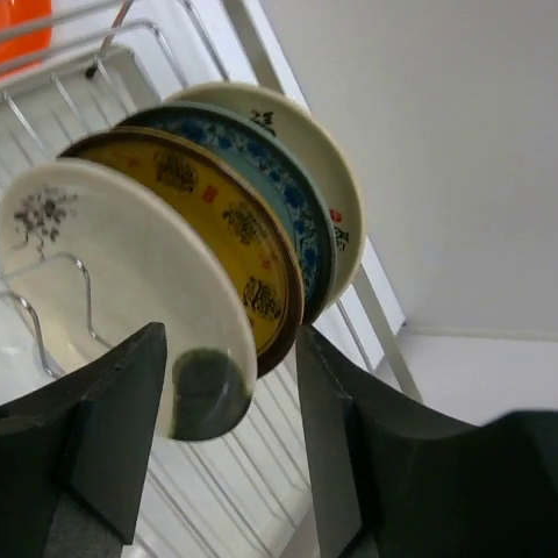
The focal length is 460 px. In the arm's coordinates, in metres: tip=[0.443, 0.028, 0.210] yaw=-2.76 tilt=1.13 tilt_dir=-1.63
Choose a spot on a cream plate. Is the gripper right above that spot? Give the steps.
Cream plate: pixel (93, 209)
Going straight down, the gripper lands at: (45, 324)
Gap right in the image ≈ -0.020 m (as if seen from straight overhead; perspective puts the point's pixel right of the landing spot)
Gap up in the image ≈ 0.049 m
Image right, in the arm's axes = (cos(yaw), sin(yaw)) = (cos(-2.76), sin(-2.76)) = (-0.928, -0.372)
Image up, in the arm's axes = (-sin(yaw), cos(yaw)) = (0.372, -0.928)
Move = gap right · image right + gap up · image up = -0.020 · (-0.928, -0.372) + 0.049 · (0.372, -0.928) = (0.037, -0.038) m
Goal = tip + move = (0.443, 0.028) + (0.037, -0.038) = (0.480, -0.010) m
Distance to move = √(0.037² + (-0.038)²) = 0.053 m
Lined up (within 0.02 m)? 0.053 ≥ 0.02, so no
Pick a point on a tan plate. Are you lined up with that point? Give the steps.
Tan plate: pixel (205, 191)
Going straight down, the gripper lands at: (45, 324)
Gap right in the image ≈ 0.021 m
Gap up in the image ≈ 0.060 m
Image right, in the arm's axes = (cos(yaw), sin(yaw)) = (cos(-2.76), sin(-2.76)) = (-0.928, -0.372)
Image up, in the arm's axes = (-sin(yaw), cos(yaw)) = (0.372, -0.928)
Move = gap right · image right + gap up · image up = 0.021 · (-0.928, -0.372) + 0.060 · (0.372, -0.928) = (0.003, -0.063) m
Goal = tip + move = (0.443, 0.028) + (0.003, -0.063) = (0.446, -0.035) m
Distance to move = √(0.003² + (-0.063)²) = 0.063 m
Lined up (within 0.02 m)? 0.063 ≥ 0.02, so no
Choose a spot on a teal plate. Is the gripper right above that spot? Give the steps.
Teal plate: pixel (215, 128)
Going straight down, the gripper lands at: (45, 324)
Gap right in the image ≈ 0.028 m
Gap up in the image ≈ 0.092 m
Image right, in the arm's axes = (cos(yaw), sin(yaw)) = (cos(-2.76), sin(-2.76)) = (-0.928, -0.372)
Image up, in the arm's axes = (-sin(yaw), cos(yaw)) = (0.372, -0.928)
Move = gap right · image right + gap up · image up = 0.028 · (-0.928, -0.372) + 0.092 · (0.372, -0.928) = (0.008, -0.096) m
Goal = tip + move = (0.443, 0.028) + (0.008, -0.096) = (0.451, -0.068) m
Distance to move = √(0.008² + (-0.096)²) = 0.096 m
Lined up (within 0.02 m)? 0.096 ≥ 0.02, so no
